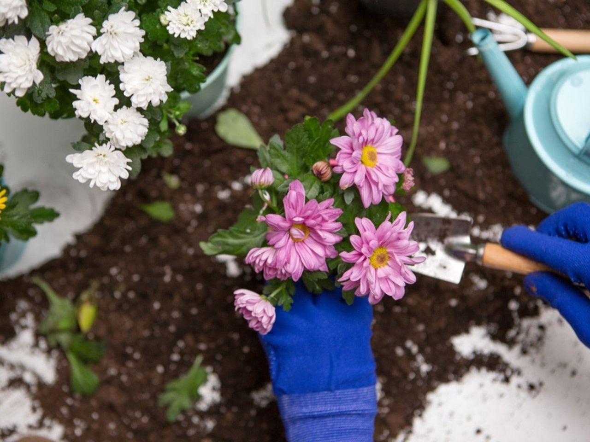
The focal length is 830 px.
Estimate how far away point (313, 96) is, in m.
0.961
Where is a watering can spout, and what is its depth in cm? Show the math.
Pixel: (501, 72)
Opposite edges: (478, 29), (521, 113)
Span in pixels = √((521 − 478)² + (113 − 29)²) = 94 px
Real span ≈ 9.7 cm
Distance = focal length × real span ÷ span in pixels = 830 × 9.7 ÷ 94 = 85.6 cm
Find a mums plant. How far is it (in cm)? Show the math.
Pixel: (324, 217)
Opposite edges: (243, 315), (397, 129)
Span in pixels = √((397 − 243)² + (315 − 129)²) = 241 px
Real span ≈ 20.1 cm
Distance = focal length × real span ÷ span in pixels = 830 × 20.1 ÷ 241 = 69.2 cm
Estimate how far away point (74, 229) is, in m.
0.962
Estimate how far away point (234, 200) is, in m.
0.942
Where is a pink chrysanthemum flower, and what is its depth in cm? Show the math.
Pixel: (303, 233)
Opposite edges: (297, 280), (302, 184)
Span in pixels = √((302 − 297)² + (280 − 184)²) = 96 px
Real span ≈ 7.8 cm
Distance = focal length × real span ÷ span in pixels = 830 × 7.8 ÷ 96 = 67.4 cm
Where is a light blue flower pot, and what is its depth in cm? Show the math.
Pixel: (211, 86)
Opposite edges: (195, 117), (237, 5)
Span in pixels = √((237 − 195)² + (117 − 5)²) = 120 px
Real span ≈ 13.0 cm
Distance = focal length × real span ÷ span in pixels = 830 × 13.0 ÷ 120 = 89.9 cm
